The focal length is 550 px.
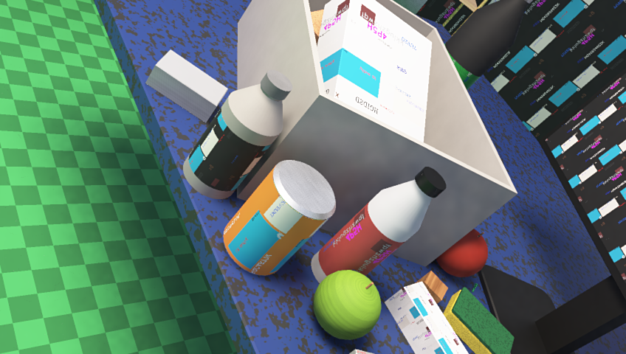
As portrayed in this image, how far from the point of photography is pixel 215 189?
0.60 metres

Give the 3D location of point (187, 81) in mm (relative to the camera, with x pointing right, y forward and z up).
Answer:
(-154, 670, 117)

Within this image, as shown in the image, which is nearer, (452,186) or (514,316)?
(452,186)

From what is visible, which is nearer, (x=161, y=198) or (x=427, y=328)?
(x=427, y=328)

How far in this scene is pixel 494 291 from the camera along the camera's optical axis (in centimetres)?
81.7

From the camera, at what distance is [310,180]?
1.793ft

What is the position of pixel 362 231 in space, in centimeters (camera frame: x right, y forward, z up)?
(5.2, 57.7, -5.7)

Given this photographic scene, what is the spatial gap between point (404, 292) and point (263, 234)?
0.21 meters

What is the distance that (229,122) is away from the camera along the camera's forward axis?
1.816ft

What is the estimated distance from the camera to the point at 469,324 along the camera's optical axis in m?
0.70

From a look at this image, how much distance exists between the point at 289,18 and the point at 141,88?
0.673 ft

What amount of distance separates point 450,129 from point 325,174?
11.07 inches

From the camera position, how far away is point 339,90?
63.2 cm

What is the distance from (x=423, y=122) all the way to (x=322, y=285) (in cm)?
27.1

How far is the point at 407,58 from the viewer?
28.64 inches

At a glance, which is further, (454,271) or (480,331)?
(454,271)

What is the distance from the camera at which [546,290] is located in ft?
3.09
